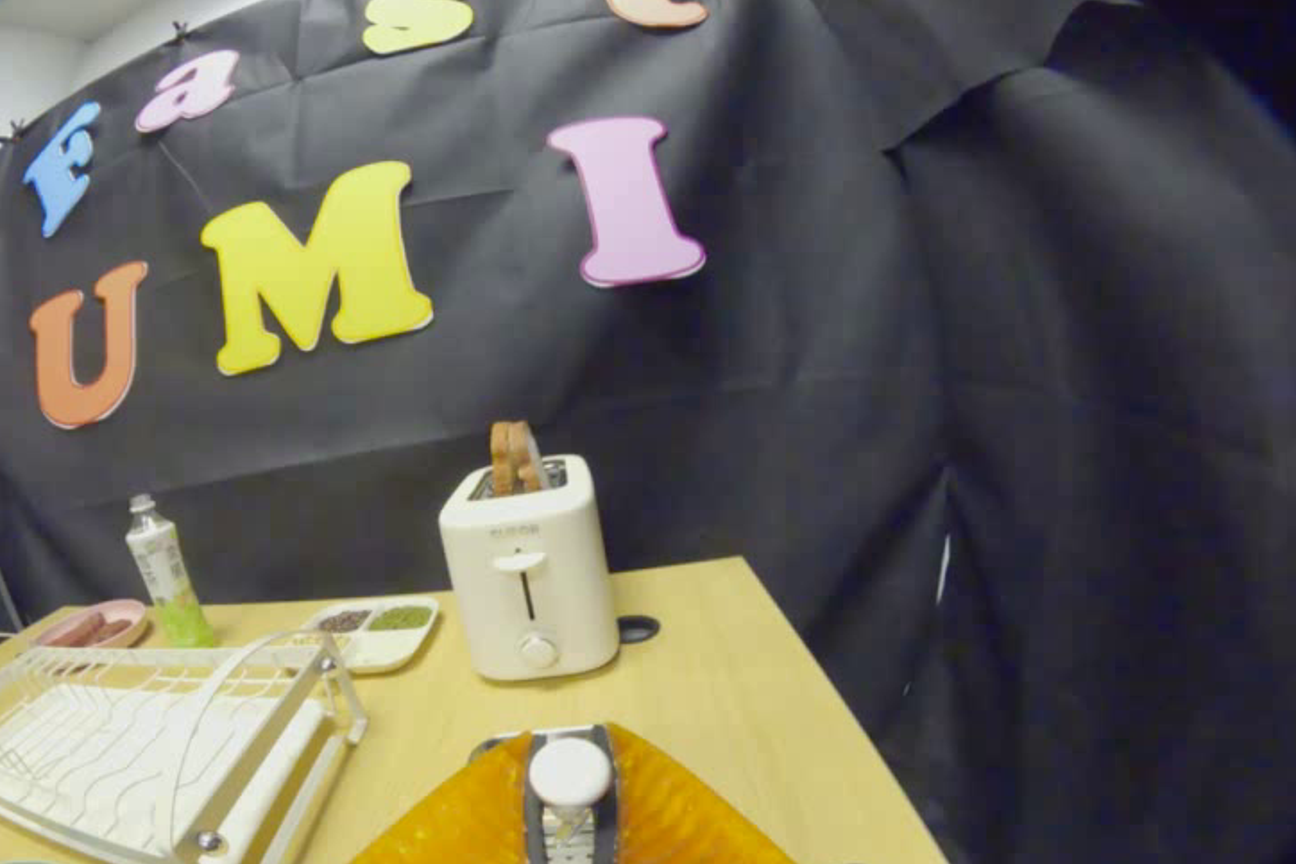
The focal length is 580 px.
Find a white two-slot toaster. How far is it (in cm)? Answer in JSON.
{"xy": [528, 573], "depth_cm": 42.1}
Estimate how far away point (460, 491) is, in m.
0.520
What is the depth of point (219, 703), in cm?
41.0
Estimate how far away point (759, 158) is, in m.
0.638
